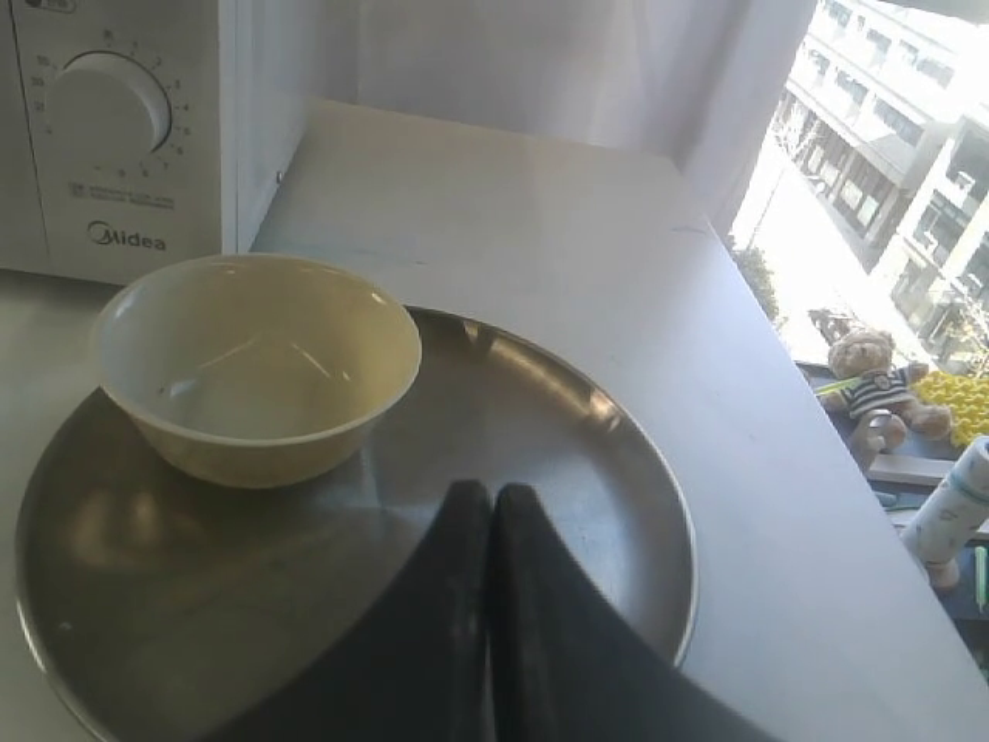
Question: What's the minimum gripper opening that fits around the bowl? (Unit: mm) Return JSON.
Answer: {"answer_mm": 121}

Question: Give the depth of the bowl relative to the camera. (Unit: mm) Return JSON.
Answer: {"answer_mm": 375}

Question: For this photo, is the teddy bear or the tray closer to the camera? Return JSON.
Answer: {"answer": "tray"}

